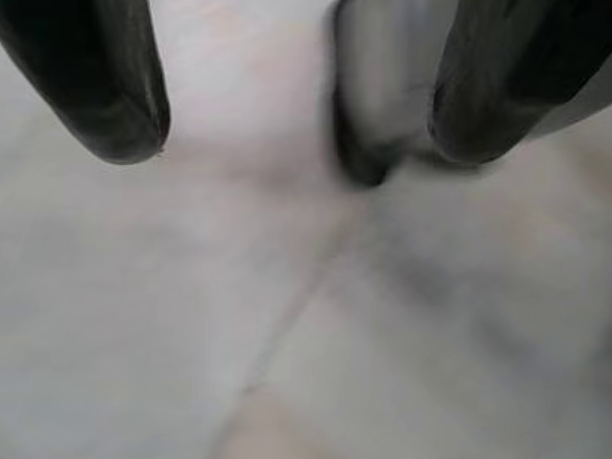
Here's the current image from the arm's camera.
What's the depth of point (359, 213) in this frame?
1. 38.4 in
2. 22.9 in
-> 2. 22.9 in
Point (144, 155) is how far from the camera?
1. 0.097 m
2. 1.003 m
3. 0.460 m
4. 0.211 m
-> 1. 0.097 m
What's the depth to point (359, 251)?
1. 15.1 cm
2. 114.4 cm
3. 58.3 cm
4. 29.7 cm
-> 3. 58.3 cm
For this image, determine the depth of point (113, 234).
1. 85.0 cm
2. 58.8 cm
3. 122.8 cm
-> 2. 58.8 cm
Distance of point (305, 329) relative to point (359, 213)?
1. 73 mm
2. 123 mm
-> 2. 123 mm
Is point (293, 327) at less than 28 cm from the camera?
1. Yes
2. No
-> 2. No
